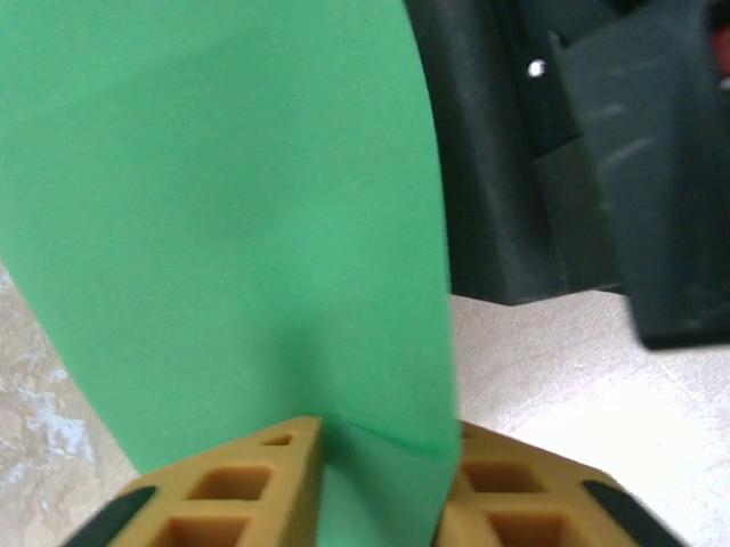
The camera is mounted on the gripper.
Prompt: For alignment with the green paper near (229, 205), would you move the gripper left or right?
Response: Left!

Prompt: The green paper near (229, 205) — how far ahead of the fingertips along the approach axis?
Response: 22mm along the approach axis.

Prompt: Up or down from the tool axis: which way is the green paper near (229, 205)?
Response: The gripper should go up.

